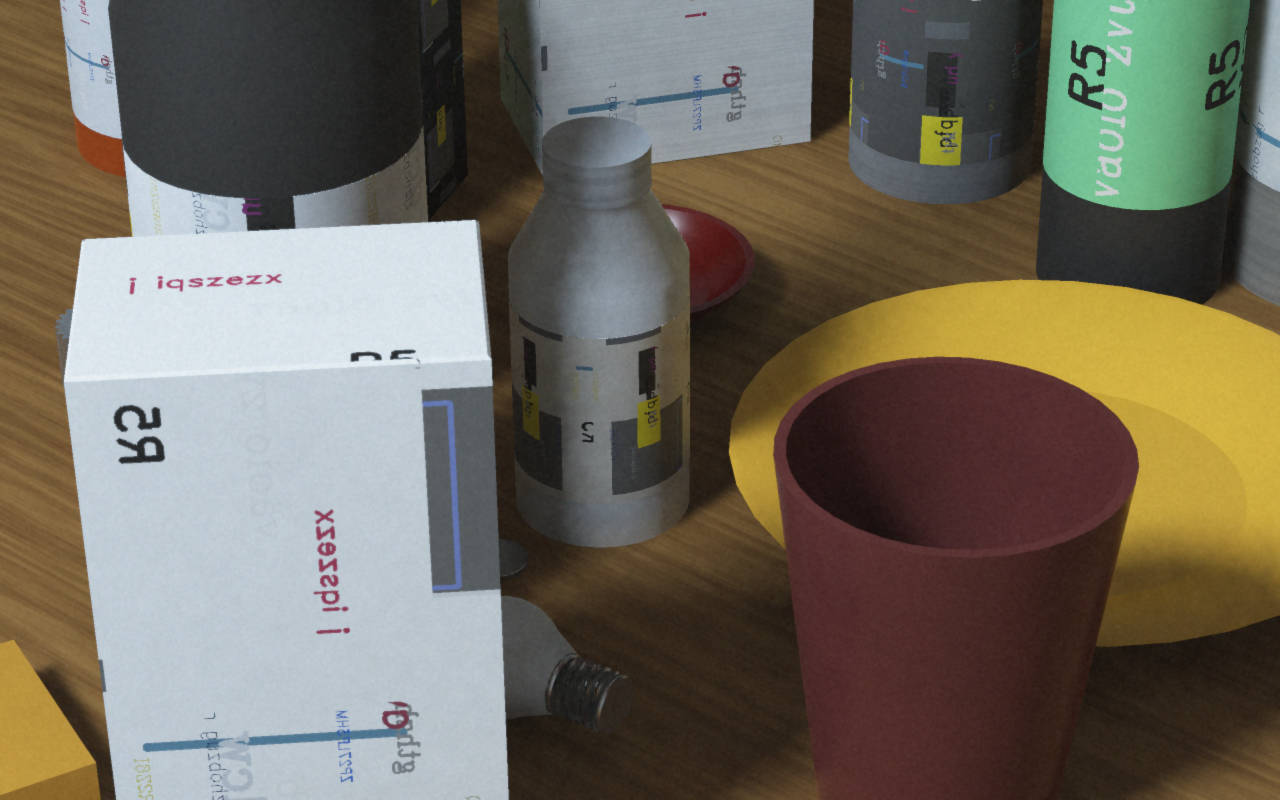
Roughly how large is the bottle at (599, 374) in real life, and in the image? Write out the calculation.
Actual size ~ 12.4 cm
Edges: (599, 116), (599, 546)
Apparent size = 546 - 116 = 430 px
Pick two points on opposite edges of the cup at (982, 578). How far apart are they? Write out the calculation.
Actual size ~ 7.6 cm
Edges: (789, 578), (1111, 578)
Apparent size = 1111 - 789 = 322 px
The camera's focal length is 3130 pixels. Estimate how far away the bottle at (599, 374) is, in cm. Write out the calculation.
Depth = focal length * actual size / apparent size = 3130 * 12.4 / 430 = 90.3 cm
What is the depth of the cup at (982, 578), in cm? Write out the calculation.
Depth = focal length * actual size / apparent size = 3130 * 7.6 / 322 = 73.9 cm
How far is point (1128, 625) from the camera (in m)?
0.839
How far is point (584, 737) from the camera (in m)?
0.824
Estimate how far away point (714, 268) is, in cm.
101.9
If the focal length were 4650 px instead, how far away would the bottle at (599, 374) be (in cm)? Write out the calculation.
Depth = focal length * actual size / apparent size = 4650 * 12.4 / 430 = 134.1 cm
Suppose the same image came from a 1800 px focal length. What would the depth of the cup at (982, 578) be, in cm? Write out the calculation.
Depth = focal length * actual size / apparent size = 1800 * 7.6 / 322 = 42.5 cm
